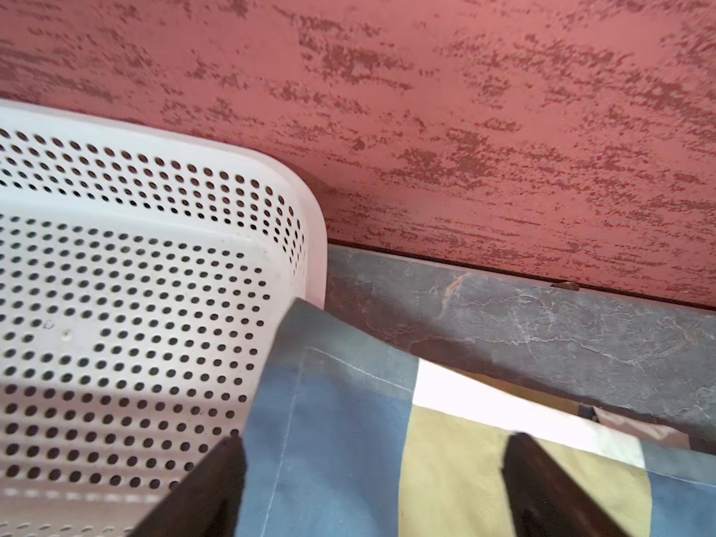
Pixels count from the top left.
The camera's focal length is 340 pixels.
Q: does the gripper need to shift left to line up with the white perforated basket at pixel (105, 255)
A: yes
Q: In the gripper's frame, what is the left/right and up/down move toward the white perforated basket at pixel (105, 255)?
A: 220 mm left, then 36 mm down
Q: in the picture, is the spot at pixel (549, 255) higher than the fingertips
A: yes
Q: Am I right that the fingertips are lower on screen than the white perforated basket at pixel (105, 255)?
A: yes
